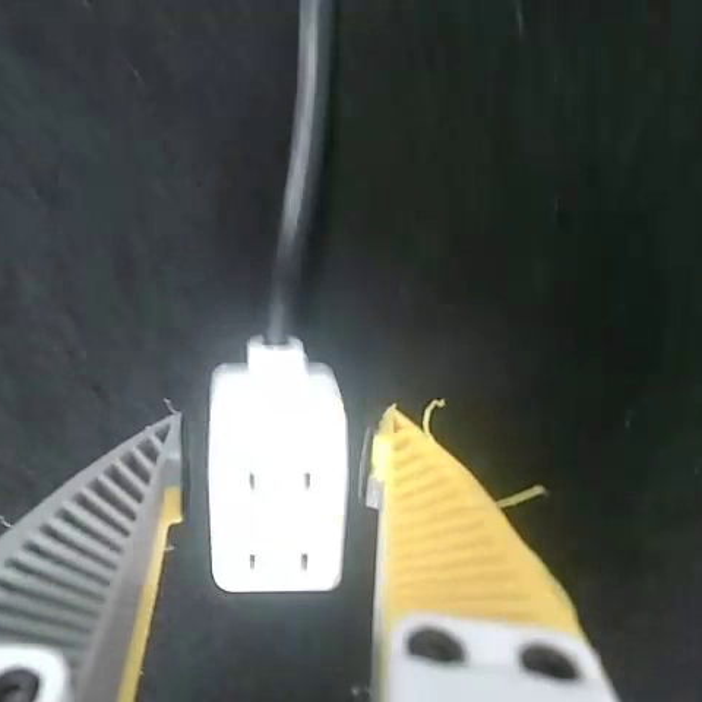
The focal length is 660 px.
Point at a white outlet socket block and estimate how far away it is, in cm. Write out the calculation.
Pixel: (278, 427)
Edge pixels: (277, 345), (277, 590)
Span in pixels = 590 - 345 = 245 px
True span ~ 5.1 cm
Depth = focal length * true span / span in pixels = 660 * 5.1 / 245 = 13.7 cm
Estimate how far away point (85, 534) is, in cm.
9.4
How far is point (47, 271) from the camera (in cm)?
14.4
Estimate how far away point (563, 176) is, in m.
0.14
